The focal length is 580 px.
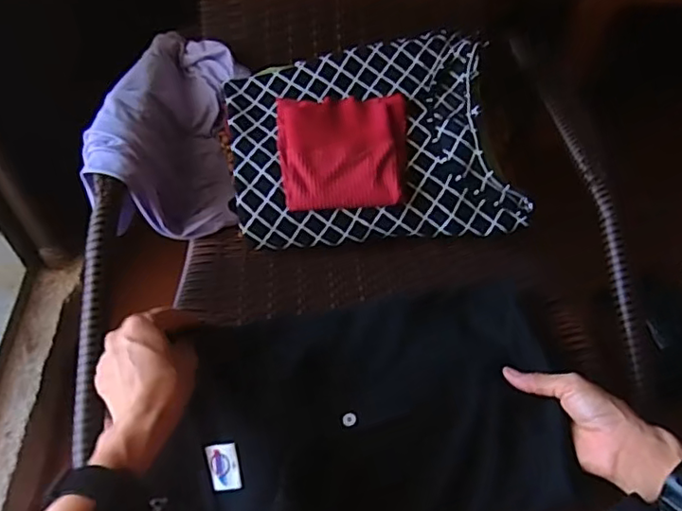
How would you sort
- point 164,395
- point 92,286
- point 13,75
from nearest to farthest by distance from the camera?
1. point 164,395
2. point 92,286
3. point 13,75

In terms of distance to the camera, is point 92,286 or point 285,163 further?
point 285,163

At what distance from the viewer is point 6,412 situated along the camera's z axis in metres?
0.863

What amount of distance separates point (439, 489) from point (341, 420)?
10.2 centimetres

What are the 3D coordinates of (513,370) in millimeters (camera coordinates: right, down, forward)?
(158, 105, 520)

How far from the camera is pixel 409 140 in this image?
69.2 centimetres

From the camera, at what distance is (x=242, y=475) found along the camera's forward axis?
0.507 metres

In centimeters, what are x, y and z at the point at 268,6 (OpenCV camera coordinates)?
(-11.0, -38.0, 88.8)

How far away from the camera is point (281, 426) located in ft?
1.666

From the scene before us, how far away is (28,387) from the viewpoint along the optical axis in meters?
0.896

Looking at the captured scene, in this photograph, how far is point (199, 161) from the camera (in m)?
0.784

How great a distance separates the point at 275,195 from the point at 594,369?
1.266 ft

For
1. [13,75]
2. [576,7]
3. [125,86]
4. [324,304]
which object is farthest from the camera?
[576,7]

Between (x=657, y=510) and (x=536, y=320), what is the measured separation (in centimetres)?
19.1

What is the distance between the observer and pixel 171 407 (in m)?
0.424

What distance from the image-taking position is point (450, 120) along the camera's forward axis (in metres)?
0.702

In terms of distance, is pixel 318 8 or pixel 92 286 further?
pixel 318 8

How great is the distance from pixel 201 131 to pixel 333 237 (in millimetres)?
270

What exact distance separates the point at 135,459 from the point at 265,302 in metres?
0.273

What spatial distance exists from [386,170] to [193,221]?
0.248 m

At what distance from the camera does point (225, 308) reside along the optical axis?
2.044ft

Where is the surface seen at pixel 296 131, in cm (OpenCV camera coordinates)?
(-5.1, -14.4, 67.4)

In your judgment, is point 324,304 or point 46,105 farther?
point 46,105
